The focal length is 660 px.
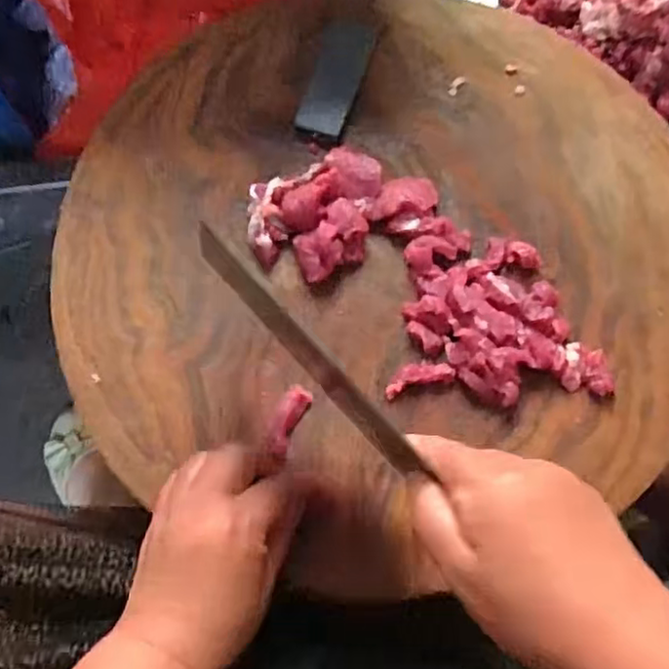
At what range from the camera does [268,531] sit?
14.27 inches

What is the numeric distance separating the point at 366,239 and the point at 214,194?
120mm

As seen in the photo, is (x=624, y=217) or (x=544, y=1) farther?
(x=544, y=1)

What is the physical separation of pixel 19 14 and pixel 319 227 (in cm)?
64.7

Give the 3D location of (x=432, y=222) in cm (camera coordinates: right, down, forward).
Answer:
(6.9, -7.8, 46.2)

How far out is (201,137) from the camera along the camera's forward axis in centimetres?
50.2

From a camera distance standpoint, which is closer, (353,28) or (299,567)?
(299,567)

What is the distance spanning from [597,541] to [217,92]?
1.380 ft

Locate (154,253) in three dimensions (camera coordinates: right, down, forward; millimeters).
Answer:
(-130, -59, 475)

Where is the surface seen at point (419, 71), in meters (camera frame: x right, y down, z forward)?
(0.067, -0.206, 0.515)

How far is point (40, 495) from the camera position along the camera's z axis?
755mm

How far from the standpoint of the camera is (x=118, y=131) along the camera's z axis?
49.5 centimetres

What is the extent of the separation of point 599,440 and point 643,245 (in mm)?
148

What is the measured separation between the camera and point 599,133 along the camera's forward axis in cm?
49.5

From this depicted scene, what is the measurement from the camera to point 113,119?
1.632 feet

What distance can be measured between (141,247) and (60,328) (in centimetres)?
8.0

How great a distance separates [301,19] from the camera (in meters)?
0.531

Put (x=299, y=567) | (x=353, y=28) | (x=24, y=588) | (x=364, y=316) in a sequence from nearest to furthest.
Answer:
(x=24, y=588) → (x=299, y=567) → (x=364, y=316) → (x=353, y=28)

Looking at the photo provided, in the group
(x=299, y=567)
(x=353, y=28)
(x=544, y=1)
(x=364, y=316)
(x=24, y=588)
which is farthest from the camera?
(x=544, y=1)

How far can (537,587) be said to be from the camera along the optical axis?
0.250 m

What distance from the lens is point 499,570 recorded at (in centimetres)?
25.8

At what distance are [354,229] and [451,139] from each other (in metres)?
0.115

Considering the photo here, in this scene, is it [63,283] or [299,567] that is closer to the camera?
[299,567]
